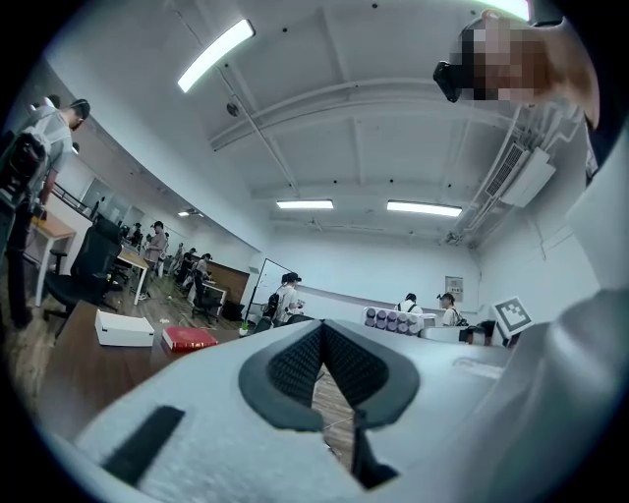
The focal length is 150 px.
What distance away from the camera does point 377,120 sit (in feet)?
5.193

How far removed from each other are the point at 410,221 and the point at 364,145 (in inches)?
80.48

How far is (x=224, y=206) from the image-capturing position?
3.096 m

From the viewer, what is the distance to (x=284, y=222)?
171.77 inches

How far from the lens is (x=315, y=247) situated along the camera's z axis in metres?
4.079

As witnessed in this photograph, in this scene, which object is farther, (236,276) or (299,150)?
(236,276)

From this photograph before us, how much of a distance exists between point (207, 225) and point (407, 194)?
23.889ft

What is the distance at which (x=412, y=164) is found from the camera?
79.68 inches

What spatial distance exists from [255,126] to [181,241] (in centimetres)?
676.3

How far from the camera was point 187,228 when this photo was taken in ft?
19.457

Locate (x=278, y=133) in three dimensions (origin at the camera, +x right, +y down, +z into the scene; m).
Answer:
(-0.639, -1.926, 2.025)

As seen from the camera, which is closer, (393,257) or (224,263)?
(393,257)

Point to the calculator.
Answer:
[397, 318]

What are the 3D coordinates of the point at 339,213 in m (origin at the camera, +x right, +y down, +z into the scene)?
(0.552, -0.914, 3.631)

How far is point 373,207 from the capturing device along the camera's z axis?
10.152 feet

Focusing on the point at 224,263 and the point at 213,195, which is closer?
the point at 213,195

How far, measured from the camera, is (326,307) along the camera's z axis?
3389 millimetres

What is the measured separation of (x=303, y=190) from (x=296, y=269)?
6.811 ft
